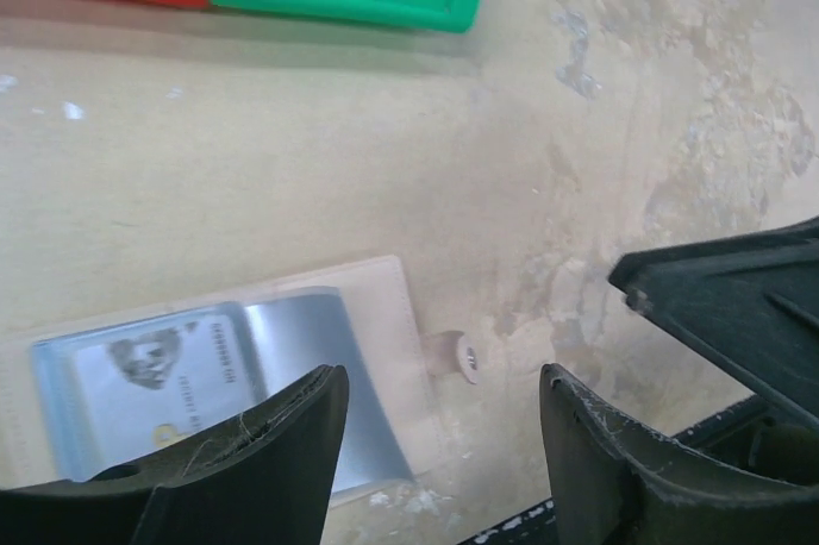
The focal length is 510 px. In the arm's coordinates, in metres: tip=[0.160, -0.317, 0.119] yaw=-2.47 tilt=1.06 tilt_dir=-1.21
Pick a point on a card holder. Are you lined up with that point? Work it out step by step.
Card holder: at (254, 357)
Spot straight below the gripper: (340, 373)
Gap right in the image ≈ -0.040 m
Gap up in the image ≈ 0.006 m
Image right, in the arm's axes = (cos(yaw), sin(yaw)) = (cos(-2.47), sin(-2.47)) = (-0.783, -0.622)
Image up, in the arm's axes = (-sin(yaw), cos(yaw)) = (0.622, -0.783)
Move = gap right × image right + gap up × image up = -0.040 × (-0.783, -0.622) + 0.006 × (0.622, -0.783) = (0.035, 0.020) m
Target = tip + move = (0.160, -0.317) + (0.035, 0.020) = (0.195, -0.297) m
Distance to move = √(0.035² + 0.020²) = 0.040 m
Lined up (within 0.02 m)? 0.040 ≥ 0.02, so no
